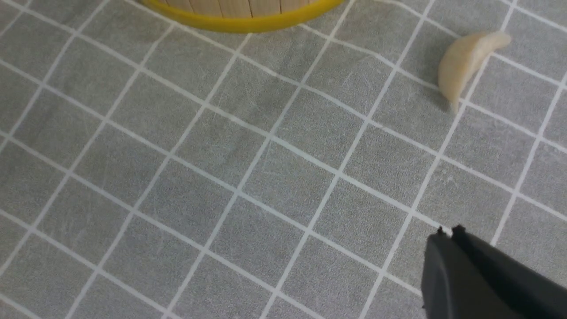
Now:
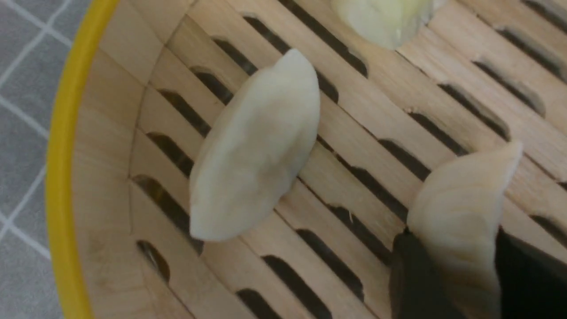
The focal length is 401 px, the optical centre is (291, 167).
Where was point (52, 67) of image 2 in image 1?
out of view
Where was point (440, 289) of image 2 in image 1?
on the gripper
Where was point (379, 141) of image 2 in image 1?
out of view
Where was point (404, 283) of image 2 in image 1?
on the gripper
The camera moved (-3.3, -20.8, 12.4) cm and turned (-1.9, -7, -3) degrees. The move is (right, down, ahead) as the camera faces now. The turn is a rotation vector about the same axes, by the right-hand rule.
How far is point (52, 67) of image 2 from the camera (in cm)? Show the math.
Same point in image 1: out of view, so can't triangulate
Depth ≈ 20.0 cm
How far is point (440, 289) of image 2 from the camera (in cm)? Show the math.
Same point in image 1: it moves with the camera, so can't triangulate
Depth ≈ 8.7 cm
